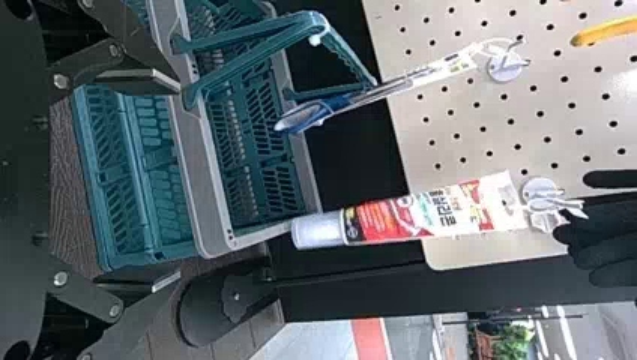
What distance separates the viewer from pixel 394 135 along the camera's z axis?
17.61 inches

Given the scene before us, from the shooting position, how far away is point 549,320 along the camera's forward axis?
15.544 feet

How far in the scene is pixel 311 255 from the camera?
0.52 meters

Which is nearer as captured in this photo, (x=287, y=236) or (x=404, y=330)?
(x=287, y=236)

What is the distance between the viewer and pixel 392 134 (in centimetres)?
44.7

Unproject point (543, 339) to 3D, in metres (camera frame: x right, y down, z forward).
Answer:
(3.247, 2.394, 4.784)

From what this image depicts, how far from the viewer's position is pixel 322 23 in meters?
0.23

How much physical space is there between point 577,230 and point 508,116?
0.461ft

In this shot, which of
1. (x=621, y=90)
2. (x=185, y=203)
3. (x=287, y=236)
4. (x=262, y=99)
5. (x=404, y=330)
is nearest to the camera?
(x=185, y=203)

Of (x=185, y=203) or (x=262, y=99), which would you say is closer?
(x=185, y=203)

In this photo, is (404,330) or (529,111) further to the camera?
(404,330)

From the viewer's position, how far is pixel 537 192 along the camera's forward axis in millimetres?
353

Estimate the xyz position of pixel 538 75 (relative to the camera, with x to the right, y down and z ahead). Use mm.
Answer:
(236, -113, 356)

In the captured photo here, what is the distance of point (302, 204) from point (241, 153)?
12.5 centimetres

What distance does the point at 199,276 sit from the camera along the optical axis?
415mm

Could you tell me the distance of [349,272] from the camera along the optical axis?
1.495 feet

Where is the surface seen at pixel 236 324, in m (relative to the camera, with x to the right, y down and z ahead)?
(-0.121, 0.203, 0.450)

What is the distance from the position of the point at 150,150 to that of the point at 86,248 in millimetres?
110

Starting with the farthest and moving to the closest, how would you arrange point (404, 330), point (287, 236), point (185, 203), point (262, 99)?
point (404, 330) > point (287, 236) > point (262, 99) > point (185, 203)

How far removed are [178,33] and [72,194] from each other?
17.6 centimetres

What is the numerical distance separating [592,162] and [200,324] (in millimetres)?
477

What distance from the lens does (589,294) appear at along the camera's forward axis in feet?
1.23

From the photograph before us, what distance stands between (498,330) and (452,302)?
6905 mm
